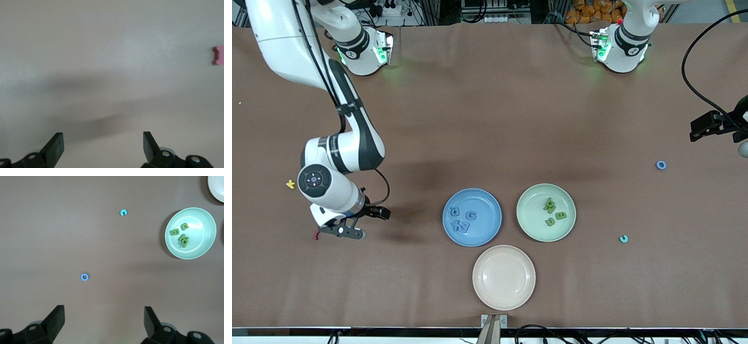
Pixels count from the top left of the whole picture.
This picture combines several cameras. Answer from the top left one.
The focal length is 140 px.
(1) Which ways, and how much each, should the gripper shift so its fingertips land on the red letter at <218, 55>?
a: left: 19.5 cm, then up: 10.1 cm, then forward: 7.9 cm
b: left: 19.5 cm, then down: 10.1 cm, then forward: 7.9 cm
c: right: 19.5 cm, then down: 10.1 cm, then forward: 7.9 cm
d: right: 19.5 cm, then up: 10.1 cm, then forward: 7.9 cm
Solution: d
